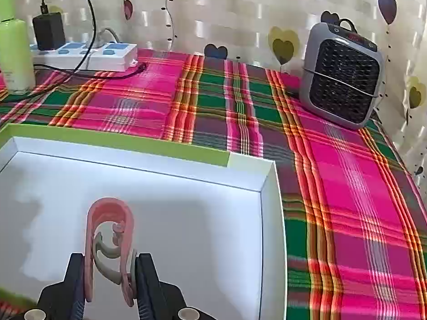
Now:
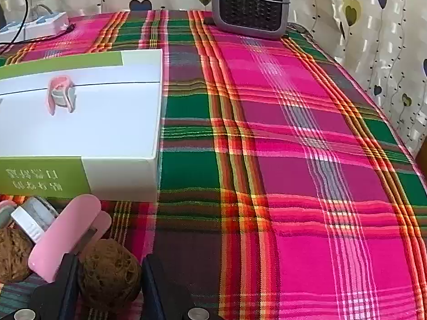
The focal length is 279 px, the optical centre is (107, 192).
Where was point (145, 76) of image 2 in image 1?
[248, 183]
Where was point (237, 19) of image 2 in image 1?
[326, 104]
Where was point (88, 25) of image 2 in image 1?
[161, 67]
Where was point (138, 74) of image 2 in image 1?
[241, 180]
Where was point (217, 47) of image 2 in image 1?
[306, 139]
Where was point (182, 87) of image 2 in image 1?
hidden
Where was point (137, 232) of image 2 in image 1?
out of view
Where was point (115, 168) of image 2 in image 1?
out of view
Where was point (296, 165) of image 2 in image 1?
out of view
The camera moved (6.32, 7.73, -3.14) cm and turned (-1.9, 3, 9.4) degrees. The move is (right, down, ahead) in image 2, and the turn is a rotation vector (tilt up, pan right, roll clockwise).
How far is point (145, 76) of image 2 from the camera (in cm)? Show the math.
Match in image 1: (248, 183)
Lens distortion: too large to triangulate
Depth ≈ 24.3 cm
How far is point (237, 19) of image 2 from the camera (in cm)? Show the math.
Match in image 1: (326, 104)
Lens distortion: too large to triangulate
Depth ≈ 30.9 cm
